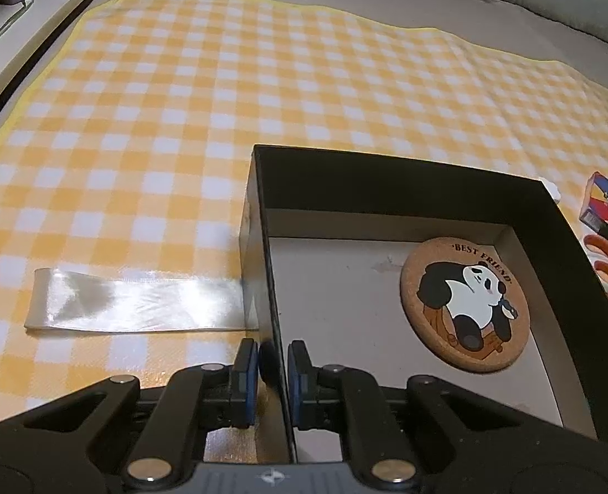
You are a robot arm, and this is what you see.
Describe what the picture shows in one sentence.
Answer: A black gripper is closing around the wall of an open dark box with a round panda disc inside, on a yellow and white checked cloth with a shiny strip lying to the left.
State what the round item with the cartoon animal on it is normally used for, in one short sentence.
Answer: It looks like a coaster, which is normally put under a drink to protect the surface below.
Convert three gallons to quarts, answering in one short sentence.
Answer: Three gallons is twelve quarts.
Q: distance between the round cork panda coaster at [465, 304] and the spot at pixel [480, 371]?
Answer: approx. 0.043 meters
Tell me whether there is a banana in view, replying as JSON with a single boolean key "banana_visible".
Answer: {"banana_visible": false}
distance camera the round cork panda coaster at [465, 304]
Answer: approx. 0.243 meters
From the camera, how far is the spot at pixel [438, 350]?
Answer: approx. 0.224 meters
